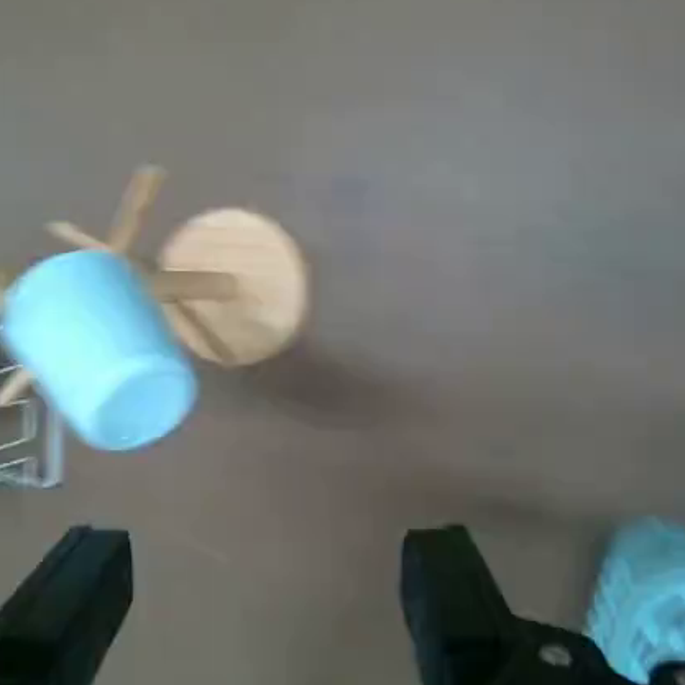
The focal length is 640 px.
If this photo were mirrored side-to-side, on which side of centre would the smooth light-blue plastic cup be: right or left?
right
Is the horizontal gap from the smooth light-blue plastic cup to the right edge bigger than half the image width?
yes
